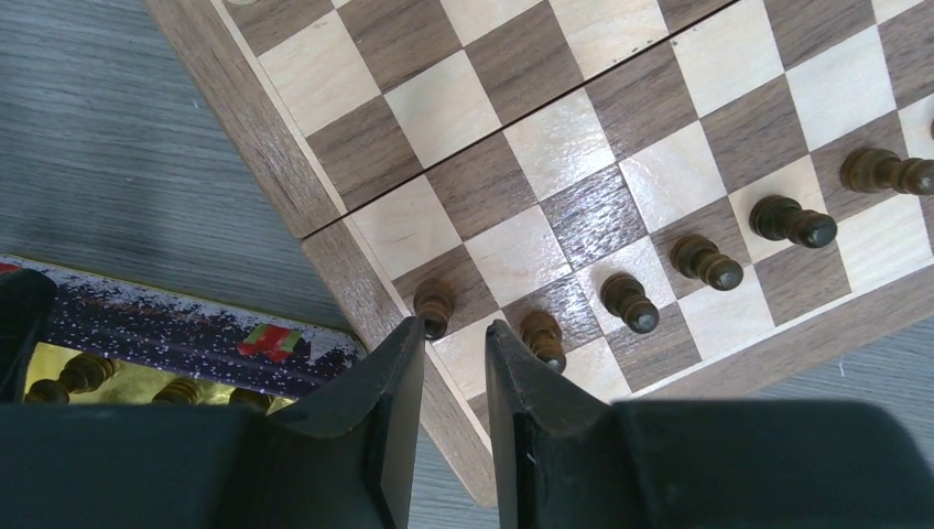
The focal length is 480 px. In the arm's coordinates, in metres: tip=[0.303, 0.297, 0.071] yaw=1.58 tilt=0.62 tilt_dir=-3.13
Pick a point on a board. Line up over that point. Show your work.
Board: at (529, 132)
Where the gripper would land: (452, 311)
Gap right in the image ≈ 0.027 m
Gap up in the image ≈ 0.060 m
Image right, in the arm's axes = (cos(yaw), sin(yaw)) = (cos(1.58), sin(1.58)) = (-0.009, 1.000)
Image up, in the arm's axes = (-sin(yaw), cos(yaw)) = (-1.000, -0.009)
Move = gap right · image right + gap up · image up = 0.027 · (-0.009, 1.000) + 0.060 · (-1.000, -0.009) = (-0.060, 0.026) m
Goal = tip + move = (0.303, 0.297) + (-0.060, 0.026) = (0.243, 0.323) m
Distance to move = √((-0.060)² + 0.026²) = 0.065 m
Lined up before moving (within 0.02 m)? 0.065 ≥ 0.02, so no
